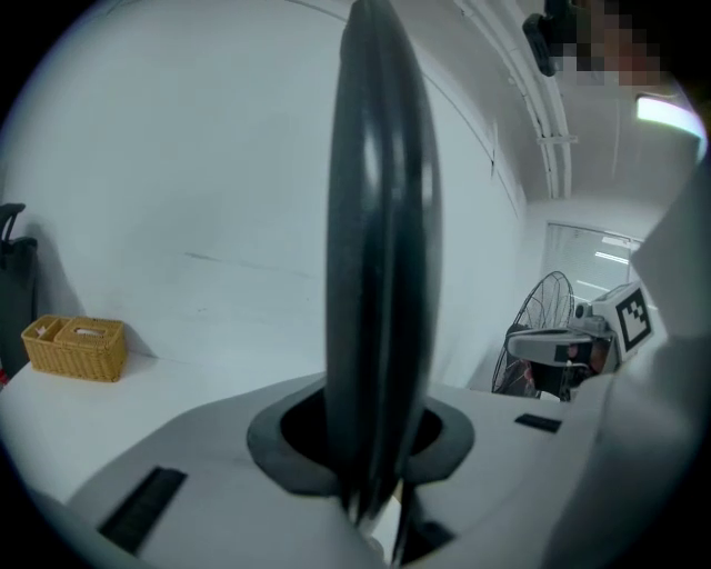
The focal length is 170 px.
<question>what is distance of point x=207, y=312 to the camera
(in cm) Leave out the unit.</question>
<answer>33.9</answer>
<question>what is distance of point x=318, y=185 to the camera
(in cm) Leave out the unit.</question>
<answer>40.8</answer>
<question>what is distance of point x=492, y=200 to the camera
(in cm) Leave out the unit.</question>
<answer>93.5</answer>
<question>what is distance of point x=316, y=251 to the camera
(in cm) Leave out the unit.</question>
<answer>45.1</answer>
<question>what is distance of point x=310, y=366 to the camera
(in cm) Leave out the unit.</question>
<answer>52.1</answer>
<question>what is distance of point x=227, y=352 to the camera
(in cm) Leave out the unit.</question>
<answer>38.0</answer>
